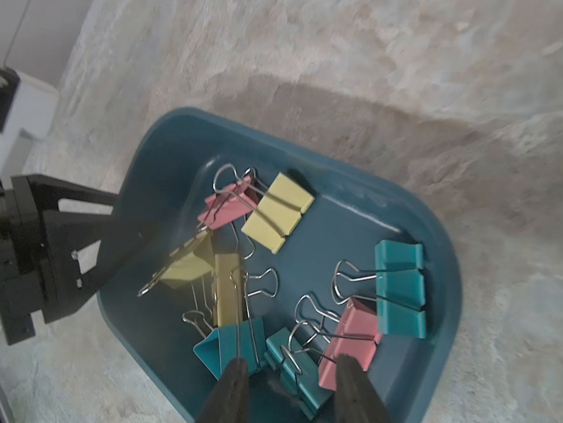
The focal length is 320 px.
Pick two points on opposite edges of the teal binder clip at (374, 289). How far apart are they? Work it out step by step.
Physical size: about 6.1 cm
Edges: (332, 289), (424, 289)
Size in the image = 424 - 332 = 92 px
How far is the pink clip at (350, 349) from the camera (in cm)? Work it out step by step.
Physical size: about 2.8 cm
Edges: (330, 339), (371, 359)
Size in the image = sqrt((371 - 330)^2 + (359 - 339)^2) = 46 px
Distance = focal length * physical size / size in the image = 320 * 2.8 / 46 = 19.5 cm
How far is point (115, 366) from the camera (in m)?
0.323
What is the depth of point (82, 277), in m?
0.238
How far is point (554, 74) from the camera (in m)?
0.186
